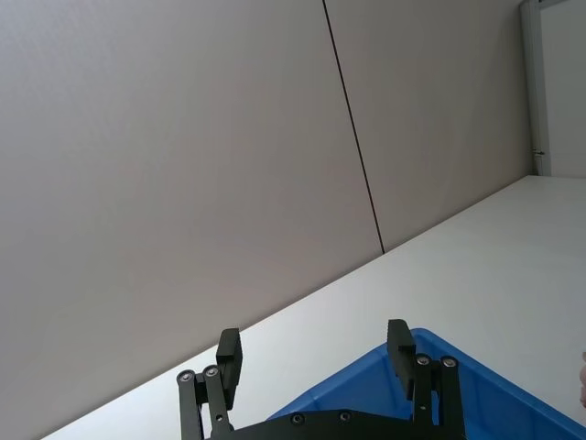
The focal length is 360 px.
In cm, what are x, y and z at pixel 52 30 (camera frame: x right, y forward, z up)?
(-27.4, 40.4, 20.8)

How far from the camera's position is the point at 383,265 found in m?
0.623

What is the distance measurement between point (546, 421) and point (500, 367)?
0.425 ft

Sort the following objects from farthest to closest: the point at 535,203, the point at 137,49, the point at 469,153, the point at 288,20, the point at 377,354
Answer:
the point at 469,153 → the point at 535,203 → the point at 288,20 → the point at 137,49 → the point at 377,354

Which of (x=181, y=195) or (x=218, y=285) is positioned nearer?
(x=181, y=195)

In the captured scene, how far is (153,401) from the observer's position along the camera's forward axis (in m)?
0.460

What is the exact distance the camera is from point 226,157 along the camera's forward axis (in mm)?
514

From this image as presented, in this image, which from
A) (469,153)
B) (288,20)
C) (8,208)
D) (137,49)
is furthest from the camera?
(469,153)

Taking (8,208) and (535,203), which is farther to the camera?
(535,203)

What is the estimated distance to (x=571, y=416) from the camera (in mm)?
298

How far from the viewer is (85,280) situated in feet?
1.497

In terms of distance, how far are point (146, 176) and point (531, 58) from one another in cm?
75.4

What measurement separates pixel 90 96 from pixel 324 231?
38.4 centimetres

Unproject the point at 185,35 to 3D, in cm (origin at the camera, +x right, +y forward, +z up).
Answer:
(-14.2, 46.5, 23.2)

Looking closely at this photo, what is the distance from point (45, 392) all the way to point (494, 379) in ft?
1.686

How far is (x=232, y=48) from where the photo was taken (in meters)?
0.493

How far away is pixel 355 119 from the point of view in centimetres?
59.8

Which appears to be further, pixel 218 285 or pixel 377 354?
pixel 218 285

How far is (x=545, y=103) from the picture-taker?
0.718 meters

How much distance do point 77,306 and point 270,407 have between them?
0.901 ft

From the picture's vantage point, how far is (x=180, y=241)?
0.503 metres

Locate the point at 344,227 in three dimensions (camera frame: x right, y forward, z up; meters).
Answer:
(0.086, 0.624, -0.023)

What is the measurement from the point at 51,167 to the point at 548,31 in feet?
2.799
